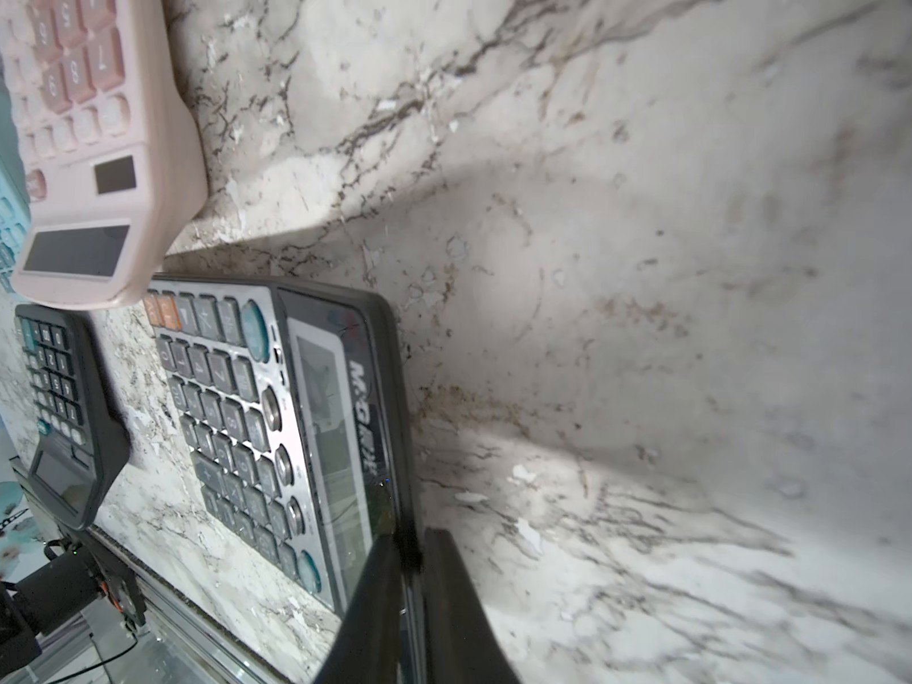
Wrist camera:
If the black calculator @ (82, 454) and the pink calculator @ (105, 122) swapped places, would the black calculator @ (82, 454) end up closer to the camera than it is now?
yes
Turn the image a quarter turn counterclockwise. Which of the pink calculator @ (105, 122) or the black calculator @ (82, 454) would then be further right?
the black calculator
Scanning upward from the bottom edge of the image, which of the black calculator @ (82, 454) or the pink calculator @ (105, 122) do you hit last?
the pink calculator
